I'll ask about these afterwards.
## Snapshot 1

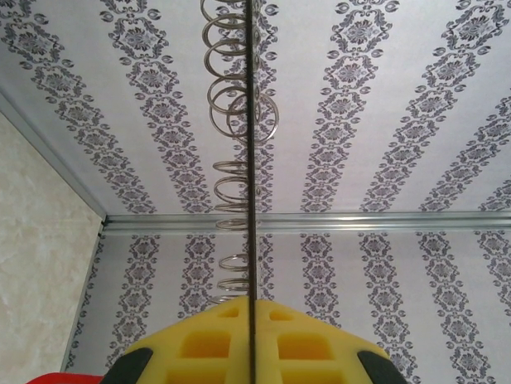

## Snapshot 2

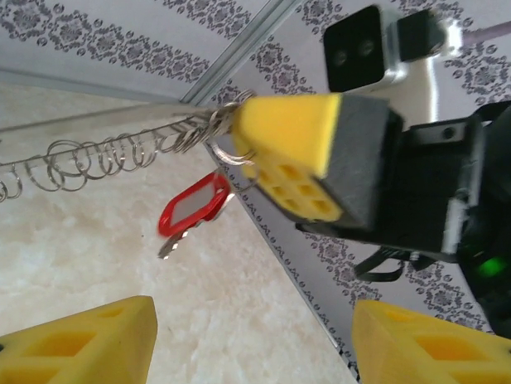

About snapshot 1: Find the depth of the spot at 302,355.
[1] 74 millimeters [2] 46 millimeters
1
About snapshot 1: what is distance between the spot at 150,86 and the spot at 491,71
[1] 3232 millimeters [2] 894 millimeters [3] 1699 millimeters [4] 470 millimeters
4
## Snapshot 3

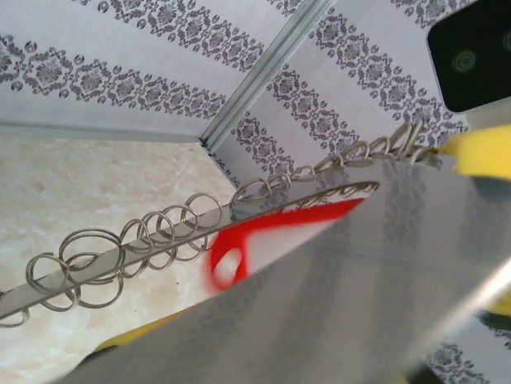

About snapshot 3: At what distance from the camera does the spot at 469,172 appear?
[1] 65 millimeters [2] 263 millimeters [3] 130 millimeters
1
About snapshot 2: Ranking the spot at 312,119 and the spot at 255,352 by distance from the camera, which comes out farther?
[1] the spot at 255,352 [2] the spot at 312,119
1
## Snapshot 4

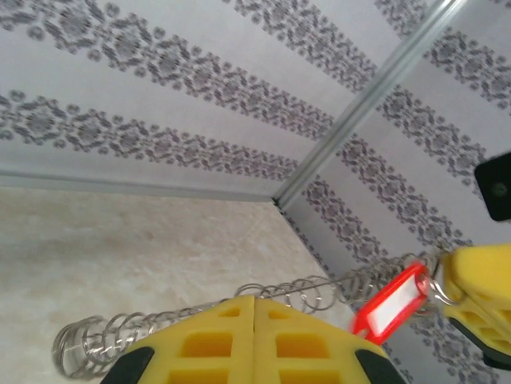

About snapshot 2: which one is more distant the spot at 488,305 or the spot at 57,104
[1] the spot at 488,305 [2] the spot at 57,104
2
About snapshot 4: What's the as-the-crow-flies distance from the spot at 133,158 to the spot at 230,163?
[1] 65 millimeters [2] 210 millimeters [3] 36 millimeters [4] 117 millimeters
2
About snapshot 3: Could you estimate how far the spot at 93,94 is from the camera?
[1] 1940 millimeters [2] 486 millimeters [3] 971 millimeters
2
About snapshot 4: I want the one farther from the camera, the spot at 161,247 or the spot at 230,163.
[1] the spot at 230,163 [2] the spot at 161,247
1
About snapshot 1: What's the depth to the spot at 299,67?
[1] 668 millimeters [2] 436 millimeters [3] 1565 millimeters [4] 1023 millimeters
2
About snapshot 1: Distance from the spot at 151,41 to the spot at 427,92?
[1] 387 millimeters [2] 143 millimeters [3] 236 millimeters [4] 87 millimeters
1
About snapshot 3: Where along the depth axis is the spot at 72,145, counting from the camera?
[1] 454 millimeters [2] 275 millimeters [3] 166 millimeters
1
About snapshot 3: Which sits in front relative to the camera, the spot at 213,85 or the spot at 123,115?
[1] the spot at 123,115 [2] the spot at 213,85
1
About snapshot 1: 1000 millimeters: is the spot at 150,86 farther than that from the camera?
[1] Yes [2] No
2
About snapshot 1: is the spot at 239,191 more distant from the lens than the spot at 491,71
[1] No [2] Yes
2
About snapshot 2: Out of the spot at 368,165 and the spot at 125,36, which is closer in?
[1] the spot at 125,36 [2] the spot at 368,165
2
